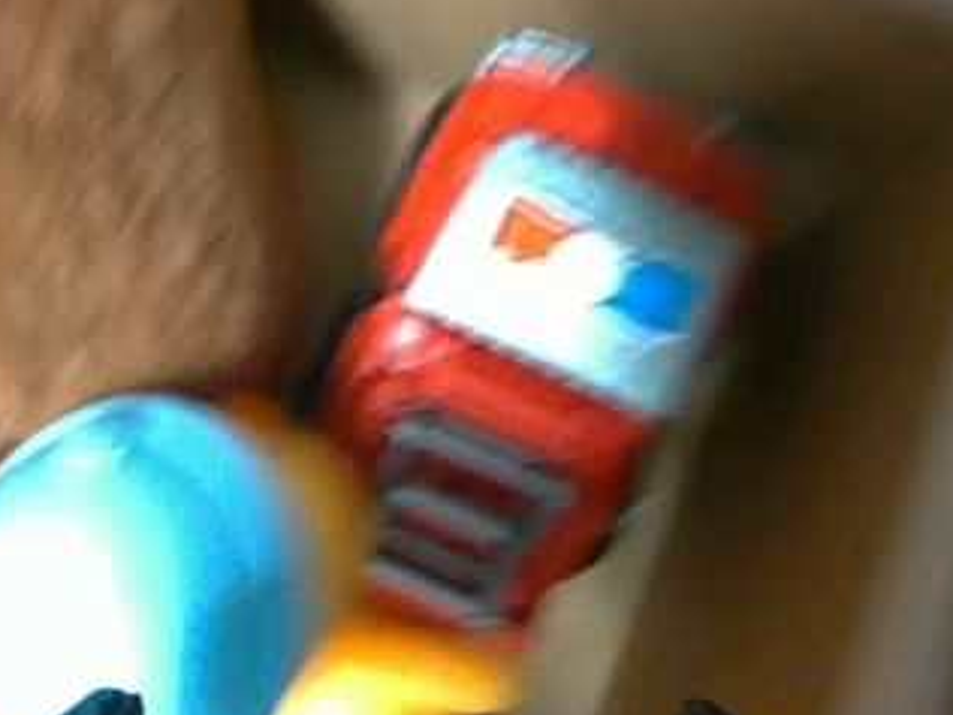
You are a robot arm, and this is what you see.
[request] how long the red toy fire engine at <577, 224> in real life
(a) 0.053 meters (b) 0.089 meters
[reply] b
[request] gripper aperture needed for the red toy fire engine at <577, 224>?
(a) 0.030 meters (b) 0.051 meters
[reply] b
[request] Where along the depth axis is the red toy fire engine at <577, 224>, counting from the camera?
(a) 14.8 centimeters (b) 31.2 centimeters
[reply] a
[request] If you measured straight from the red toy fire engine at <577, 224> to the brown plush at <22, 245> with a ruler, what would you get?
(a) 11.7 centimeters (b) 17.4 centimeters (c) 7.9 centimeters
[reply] c
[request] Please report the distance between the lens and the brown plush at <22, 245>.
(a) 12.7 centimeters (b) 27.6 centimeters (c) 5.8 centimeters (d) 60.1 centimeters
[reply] a
